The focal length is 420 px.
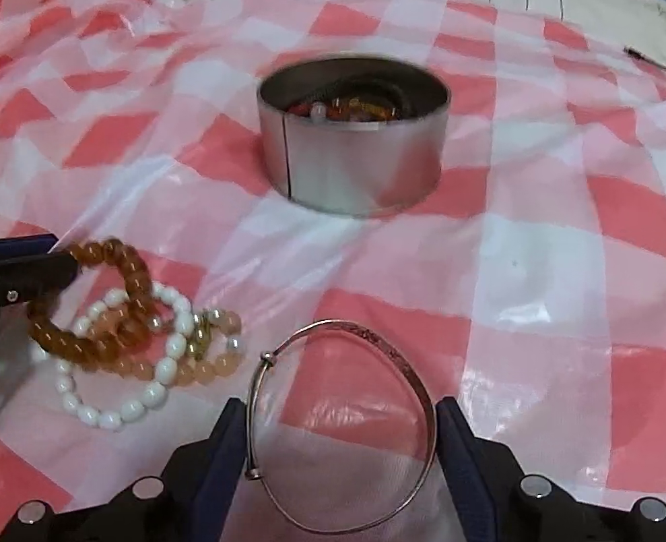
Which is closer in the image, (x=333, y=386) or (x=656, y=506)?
(x=656, y=506)

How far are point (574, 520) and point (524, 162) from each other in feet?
0.607

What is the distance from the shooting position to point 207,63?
269 mm

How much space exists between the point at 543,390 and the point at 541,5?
586 mm

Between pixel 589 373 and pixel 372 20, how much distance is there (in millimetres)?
363

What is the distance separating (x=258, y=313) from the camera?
15.6 centimetres

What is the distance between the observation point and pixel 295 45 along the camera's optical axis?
31.5 cm

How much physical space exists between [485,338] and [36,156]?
292mm

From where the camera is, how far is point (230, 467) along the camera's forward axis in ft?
0.300

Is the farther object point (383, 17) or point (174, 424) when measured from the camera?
point (383, 17)

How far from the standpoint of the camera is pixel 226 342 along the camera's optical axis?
0.484ft

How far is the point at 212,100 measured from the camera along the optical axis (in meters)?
0.241

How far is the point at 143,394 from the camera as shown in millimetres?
133

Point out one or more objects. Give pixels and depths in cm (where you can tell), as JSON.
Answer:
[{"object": "thin silver bangle", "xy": [348, 425]}, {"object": "round metal tin", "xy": [353, 152], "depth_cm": 17.4}, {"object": "red-checked plastic sheet", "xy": [643, 327], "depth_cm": 12.9}]

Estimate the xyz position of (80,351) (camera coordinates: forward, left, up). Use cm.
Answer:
(13.5, 9.6, -2.9)

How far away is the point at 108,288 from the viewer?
0.164 meters

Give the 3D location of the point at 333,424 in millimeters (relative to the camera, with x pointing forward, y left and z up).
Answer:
(125, 0, -48)

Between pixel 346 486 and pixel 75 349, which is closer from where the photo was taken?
pixel 346 486
